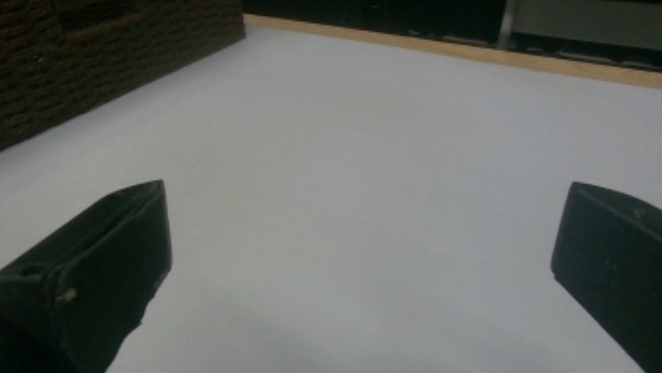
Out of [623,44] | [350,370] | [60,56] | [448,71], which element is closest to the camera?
[350,370]

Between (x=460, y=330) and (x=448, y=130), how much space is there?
0.180m

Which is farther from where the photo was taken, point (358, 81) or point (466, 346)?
point (358, 81)

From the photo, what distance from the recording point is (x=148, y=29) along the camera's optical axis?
1.312 feet

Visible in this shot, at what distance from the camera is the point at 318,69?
1.419 feet

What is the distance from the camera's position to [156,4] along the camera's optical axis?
1.303ft

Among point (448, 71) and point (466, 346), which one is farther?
point (448, 71)

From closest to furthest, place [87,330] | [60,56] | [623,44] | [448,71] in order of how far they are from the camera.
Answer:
[87,330]
[60,56]
[448,71]
[623,44]

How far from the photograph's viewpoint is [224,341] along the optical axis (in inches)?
7.37

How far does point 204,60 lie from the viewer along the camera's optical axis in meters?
0.469

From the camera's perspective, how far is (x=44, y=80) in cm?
33.3

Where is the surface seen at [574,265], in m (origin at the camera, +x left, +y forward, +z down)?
(-0.052, 0.085, 0.017)

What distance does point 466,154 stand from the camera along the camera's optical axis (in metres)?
0.297

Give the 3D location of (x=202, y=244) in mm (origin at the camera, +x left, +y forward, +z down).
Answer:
(77, 236, 35)

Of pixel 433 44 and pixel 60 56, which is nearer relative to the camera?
pixel 60 56

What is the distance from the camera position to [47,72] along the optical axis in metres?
0.333

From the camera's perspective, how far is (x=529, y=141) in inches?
12.11

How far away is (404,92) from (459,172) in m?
0.130

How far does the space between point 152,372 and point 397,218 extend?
0.155 meters

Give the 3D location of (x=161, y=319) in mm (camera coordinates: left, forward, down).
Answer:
(86, 197, 67)

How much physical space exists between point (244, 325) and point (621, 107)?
35.8 centimetres

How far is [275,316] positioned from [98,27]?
0.329 meters

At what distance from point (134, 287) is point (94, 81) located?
374mm
